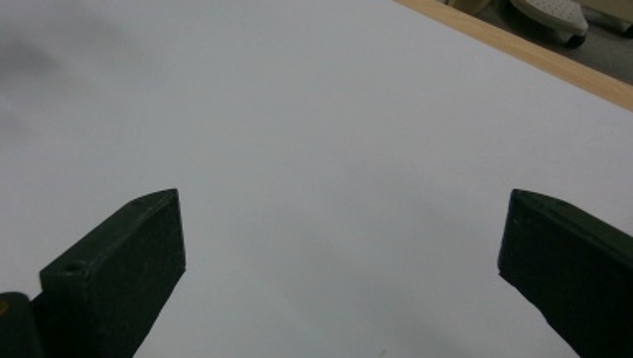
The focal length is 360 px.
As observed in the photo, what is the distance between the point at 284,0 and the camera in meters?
0.416

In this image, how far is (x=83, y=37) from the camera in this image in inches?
13.46

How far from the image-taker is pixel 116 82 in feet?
1.002

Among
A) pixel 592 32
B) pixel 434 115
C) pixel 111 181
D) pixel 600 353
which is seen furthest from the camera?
pixel 592 32

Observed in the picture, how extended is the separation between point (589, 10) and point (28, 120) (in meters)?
2.101

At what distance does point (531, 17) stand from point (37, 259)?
6.281 ft

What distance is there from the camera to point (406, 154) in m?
0.281

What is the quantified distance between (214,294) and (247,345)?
34 mm

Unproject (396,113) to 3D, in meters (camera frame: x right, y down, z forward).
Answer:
(0.069, -0.056, 0.309)

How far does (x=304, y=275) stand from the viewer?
212 mm

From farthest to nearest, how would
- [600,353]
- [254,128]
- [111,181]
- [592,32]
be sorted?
[592,32] > [254,128] > [111,181] > [600,353]

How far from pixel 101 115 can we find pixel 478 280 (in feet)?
0.972

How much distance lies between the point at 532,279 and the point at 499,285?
154 mm

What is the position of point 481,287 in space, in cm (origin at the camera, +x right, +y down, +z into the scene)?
(10.0, 6.6, 21.8)

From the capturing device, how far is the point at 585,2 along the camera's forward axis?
1138mm

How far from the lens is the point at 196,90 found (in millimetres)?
307

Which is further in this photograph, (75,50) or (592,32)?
(592,32)

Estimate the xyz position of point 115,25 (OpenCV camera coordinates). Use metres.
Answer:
(-0.203, -0.155, 0.358)

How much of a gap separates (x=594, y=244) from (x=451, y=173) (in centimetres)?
20.9

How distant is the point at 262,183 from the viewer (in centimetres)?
25.2

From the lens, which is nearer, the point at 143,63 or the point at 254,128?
the point at 254,128

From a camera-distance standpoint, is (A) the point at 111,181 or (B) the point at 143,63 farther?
(B) the point at 143,63

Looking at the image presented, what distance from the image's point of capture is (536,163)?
0.287 meters
